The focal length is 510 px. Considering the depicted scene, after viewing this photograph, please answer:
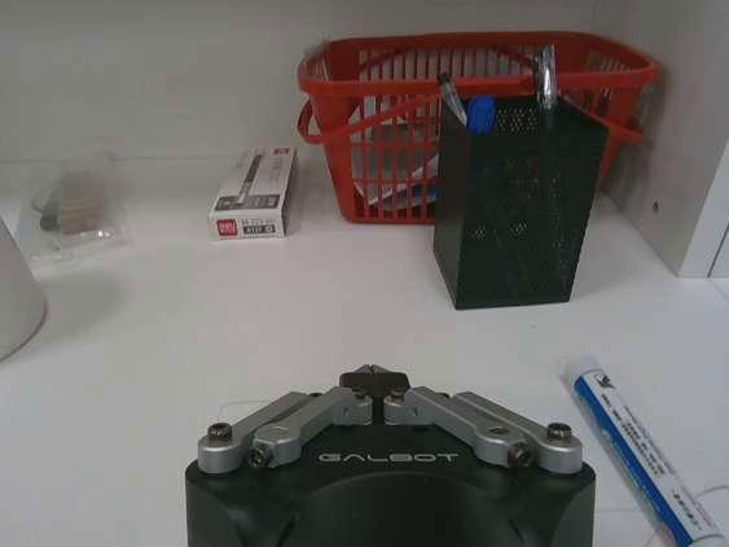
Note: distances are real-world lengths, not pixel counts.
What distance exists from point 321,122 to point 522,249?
16.5 cm

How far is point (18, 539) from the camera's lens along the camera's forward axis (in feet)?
0.644

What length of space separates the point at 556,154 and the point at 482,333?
0.105 metres

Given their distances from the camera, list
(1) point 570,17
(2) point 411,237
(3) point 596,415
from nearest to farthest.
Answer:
(3) point 596,415
(2) point 411,237
(1) point 570,17

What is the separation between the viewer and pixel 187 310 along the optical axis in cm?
31.8

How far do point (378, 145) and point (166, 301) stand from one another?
0.586 ft

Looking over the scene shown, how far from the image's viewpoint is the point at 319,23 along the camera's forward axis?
469mm

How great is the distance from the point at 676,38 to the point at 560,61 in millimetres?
139

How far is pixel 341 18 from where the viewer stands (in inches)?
18.36

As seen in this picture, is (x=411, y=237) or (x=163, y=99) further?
(x=163, y=99)

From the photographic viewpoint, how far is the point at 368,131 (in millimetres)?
352

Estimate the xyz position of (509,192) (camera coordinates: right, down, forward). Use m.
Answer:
(0.077, -0.043, 0.270)

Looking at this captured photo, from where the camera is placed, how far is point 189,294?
13.07 inches

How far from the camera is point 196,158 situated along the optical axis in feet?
1.769

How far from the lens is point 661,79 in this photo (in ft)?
1.141

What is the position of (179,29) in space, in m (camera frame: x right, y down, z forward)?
(-0.178, -0.235, 0.473)

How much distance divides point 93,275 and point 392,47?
32.7 cm

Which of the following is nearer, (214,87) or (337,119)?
(337,119)

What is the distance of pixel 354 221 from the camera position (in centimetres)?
40.2

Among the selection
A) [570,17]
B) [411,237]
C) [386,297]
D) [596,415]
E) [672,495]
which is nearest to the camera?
[672,495]

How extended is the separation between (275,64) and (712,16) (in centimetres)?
35.3

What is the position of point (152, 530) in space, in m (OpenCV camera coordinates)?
(-0.085, 0.103, 0.199)

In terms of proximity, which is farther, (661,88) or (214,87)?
(214,87)
